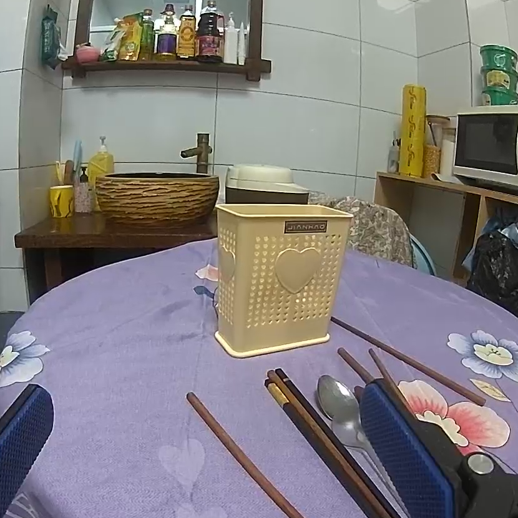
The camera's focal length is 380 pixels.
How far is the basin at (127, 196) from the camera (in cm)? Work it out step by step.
True span ≈ 14.1 cm
Edges: (157, 173), (157, 224)
Span in pixels = 224 − 173 = 51 px
Depth = focal length × true span / span in pixels = 380 × 14.1 / 51 = 105.1 cm
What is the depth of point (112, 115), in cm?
132.1
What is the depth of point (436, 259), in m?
1.322
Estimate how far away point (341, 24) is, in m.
1.261
